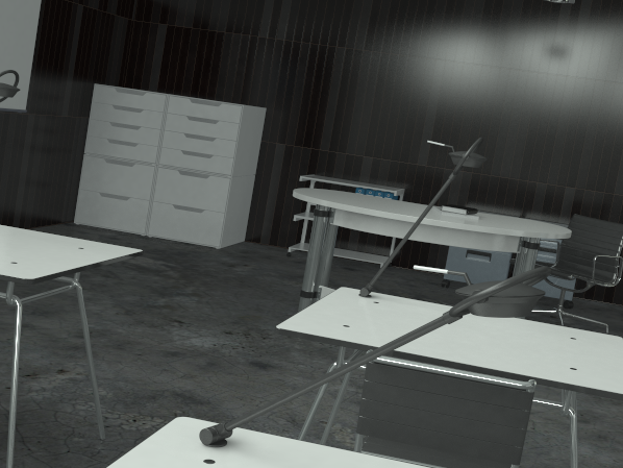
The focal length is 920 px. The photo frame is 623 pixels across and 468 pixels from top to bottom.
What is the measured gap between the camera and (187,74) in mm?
8061

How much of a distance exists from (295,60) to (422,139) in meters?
1.28

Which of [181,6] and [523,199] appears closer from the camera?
[523,199]

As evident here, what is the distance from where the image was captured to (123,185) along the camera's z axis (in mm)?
7659

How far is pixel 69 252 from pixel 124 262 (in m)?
3.49

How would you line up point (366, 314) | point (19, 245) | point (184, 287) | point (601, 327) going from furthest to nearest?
point (601, 327) → point (184, 287) → point (19, 245) → point (366, 314)

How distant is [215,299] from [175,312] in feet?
1.55

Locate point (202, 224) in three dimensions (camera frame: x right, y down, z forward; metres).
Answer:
(-0.87, -0.08, 7.52)

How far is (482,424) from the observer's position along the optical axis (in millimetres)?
2076

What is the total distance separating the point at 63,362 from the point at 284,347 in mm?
1149

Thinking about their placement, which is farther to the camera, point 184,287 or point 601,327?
point 601,327

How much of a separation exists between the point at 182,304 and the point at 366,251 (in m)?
2.71

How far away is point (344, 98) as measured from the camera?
772 cm

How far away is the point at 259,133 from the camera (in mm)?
7868

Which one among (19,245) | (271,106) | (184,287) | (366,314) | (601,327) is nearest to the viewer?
(366,314)

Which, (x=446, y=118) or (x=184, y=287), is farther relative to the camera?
(x=446, y=118)

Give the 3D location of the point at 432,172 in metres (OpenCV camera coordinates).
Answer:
(1.00, -0.51, 7.58)

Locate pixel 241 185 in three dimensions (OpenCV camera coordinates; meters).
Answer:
(-0.58, -0.41, 7.67)

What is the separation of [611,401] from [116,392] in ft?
7.77

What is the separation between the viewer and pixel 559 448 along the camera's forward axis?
12.2 ft

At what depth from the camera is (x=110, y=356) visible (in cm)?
421

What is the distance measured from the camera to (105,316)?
491 cm

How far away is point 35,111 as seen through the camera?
6.98 meters
